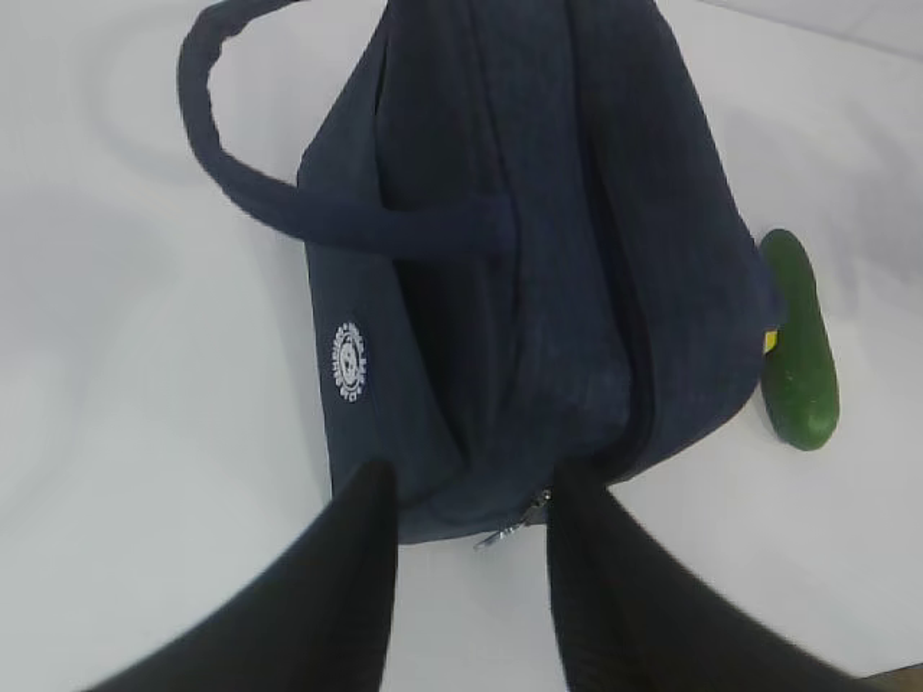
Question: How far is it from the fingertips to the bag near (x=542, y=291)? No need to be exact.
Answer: 10 cm

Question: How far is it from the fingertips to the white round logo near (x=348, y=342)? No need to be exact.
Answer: 20 cm

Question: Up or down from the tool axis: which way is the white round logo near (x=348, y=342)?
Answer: down

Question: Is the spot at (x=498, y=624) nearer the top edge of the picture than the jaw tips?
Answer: no

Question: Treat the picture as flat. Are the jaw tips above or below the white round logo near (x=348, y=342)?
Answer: below

